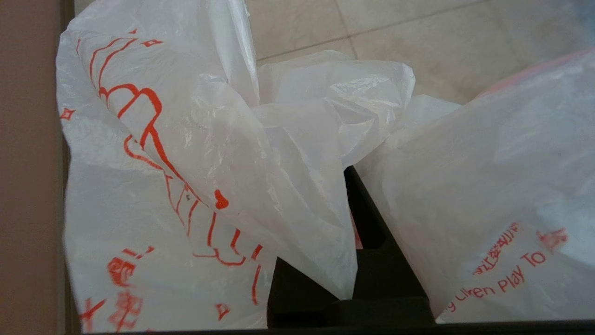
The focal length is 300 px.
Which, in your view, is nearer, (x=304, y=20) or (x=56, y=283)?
(x=56, y=283)

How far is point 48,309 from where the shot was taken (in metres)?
0.483

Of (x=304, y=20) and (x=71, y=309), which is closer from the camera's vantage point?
(x=71, y=309)

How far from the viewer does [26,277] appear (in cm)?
46.3

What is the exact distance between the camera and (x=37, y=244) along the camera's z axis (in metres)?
0.491

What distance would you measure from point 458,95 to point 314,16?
340 mm

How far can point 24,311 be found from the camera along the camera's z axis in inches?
17.74

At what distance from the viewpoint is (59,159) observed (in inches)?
22.40

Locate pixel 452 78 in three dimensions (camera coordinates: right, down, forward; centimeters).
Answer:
(30.8, -18.1, 59.5)

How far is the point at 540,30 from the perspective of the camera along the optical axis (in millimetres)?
611

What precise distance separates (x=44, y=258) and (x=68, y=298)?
8.2cm

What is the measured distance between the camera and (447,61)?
0.605 m

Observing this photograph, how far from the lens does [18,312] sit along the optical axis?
0.443 meters

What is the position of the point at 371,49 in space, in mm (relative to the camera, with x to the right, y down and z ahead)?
(154, -250, 623)

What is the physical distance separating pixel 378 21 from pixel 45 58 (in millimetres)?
677

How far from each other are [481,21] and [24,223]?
3.005 feet

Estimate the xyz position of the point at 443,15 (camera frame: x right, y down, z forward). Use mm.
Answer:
(309, -326, 634)

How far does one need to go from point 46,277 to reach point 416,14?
2.772 ft

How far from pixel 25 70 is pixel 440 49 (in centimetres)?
78.9

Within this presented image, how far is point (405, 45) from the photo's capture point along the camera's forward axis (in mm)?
621

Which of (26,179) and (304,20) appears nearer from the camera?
(26,179)
